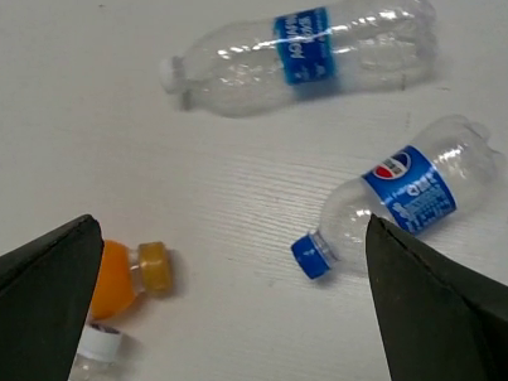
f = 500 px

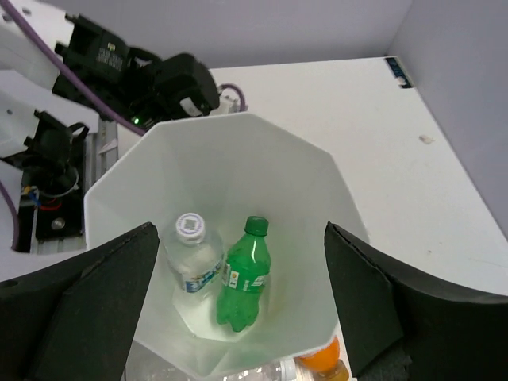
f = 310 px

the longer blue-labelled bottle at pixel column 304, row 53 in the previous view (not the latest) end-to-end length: 22.1 cm
